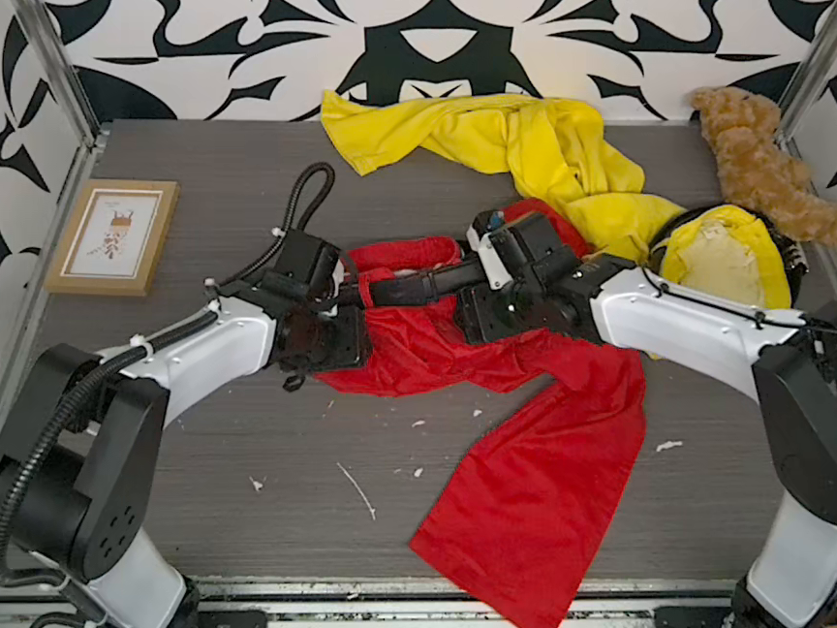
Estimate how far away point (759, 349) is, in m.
0.519
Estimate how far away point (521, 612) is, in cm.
77.4
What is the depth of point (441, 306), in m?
0.909
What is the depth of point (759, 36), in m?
1.134
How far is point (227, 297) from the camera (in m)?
0.674
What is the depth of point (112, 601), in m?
0.552
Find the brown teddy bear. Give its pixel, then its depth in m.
(757, 169), 1.069 m
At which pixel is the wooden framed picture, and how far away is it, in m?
(113, 240), 1.066 m
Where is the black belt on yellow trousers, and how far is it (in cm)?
(797, 271), 101.9 cm
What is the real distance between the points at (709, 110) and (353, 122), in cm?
57.1
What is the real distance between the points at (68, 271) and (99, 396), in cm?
59.5
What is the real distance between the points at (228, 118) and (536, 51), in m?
0.521
